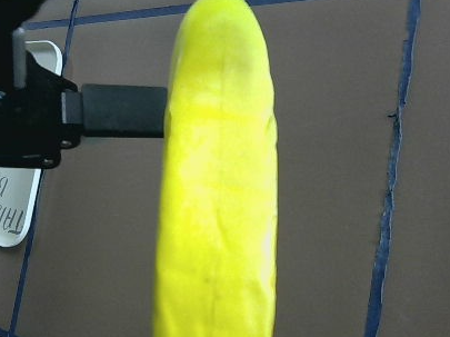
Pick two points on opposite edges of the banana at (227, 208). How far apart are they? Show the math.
Actual span ≈ 3.0 cm
Edges: (160, 206), (276, 211)
Span in the image = √((276 − 160)² + (211 − 206)²) = 116 px
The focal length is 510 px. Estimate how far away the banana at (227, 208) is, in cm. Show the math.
Distance = focal length × actual span / span in the image = 510 × 3.0 / 116 = 13.2 cm
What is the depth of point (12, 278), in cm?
63.5
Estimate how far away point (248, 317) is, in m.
0.123
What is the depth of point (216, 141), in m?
0.134
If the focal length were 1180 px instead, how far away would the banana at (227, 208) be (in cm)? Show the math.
Distance = focal length × actual span / span in the image = 1180 × 3.0 / 116 = 30.5 cm
